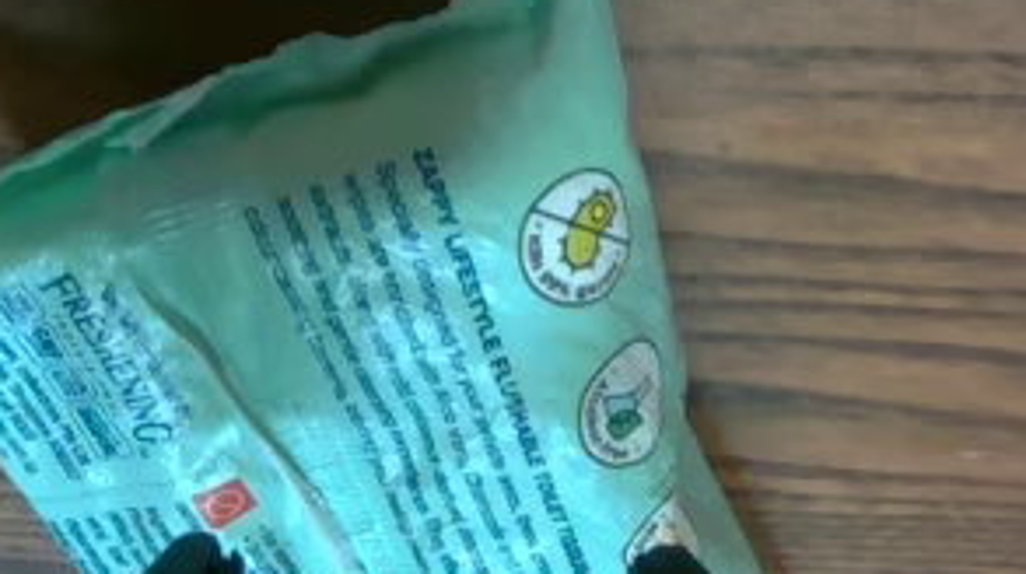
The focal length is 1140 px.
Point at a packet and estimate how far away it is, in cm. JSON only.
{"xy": [288, 323], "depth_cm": 10.7}
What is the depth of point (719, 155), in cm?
13.3
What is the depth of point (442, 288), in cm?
10.6
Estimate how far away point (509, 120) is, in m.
0.10
